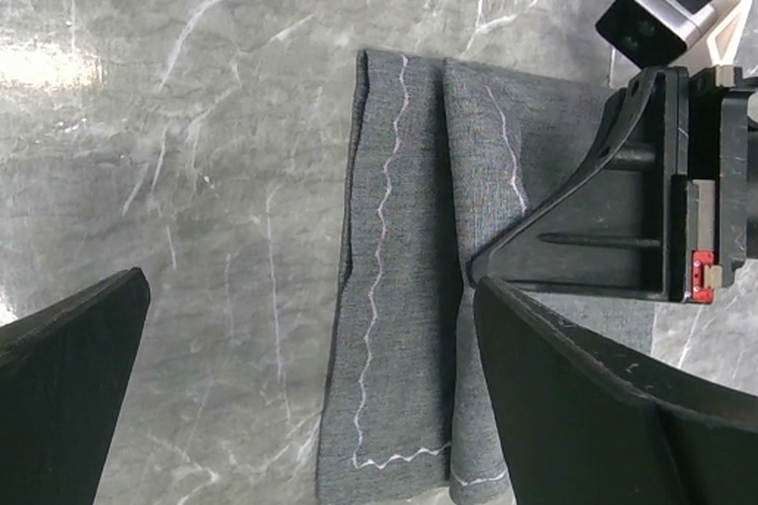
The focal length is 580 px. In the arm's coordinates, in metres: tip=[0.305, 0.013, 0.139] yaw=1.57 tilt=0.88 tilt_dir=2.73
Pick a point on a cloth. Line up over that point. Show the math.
Cloth: at (458, 145)
Where the gripper would land: (198, 230)
Gap right in the picture ≈ 0.120 m
Gap up in the picture ≈ 0.041 m
Picture right, in the arm's axes = (cos(yaw), sin(yaw)) = (cos(1.57), sin(1.57)) = (0.001, 1.000)
Picture up, in the arm's axes = (-sin(yaw), cos(yaw)) = (-1.000, 0.001)
Move = gap right × picture right + gap up × picture up = 0.120 × (0.001, 1.000) + 0.041 × (-1.000, 0.001) = (-0.041, 0.120) m
New position = tip + move = (0.305, 0.013) + (-0.041, 0.120) = (0.264, 0.133) m
Length of the move = √((-0.041)² + 0.120²) = 0.127 m
Lined up to begin with (within 0.02 m)? 0.127 ≥ 0.02, so no
